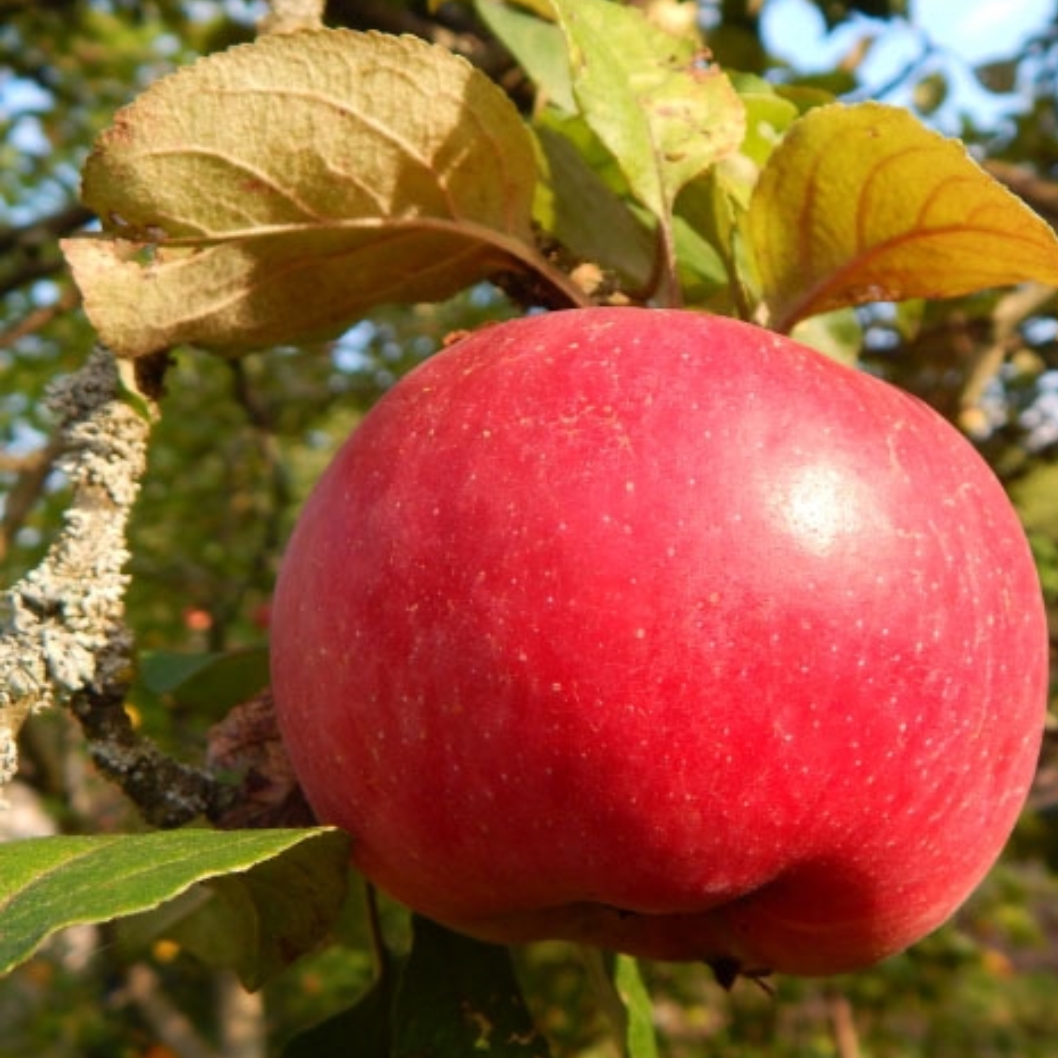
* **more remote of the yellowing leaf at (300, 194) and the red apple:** The yellowing leaf
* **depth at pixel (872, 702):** 18.4 centimetres
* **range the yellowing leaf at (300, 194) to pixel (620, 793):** 7.6 centimetres
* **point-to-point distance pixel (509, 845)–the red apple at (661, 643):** 2.6 centimetres
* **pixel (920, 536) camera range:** 18.8 centimetres
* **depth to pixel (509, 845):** 18.4 centimetres
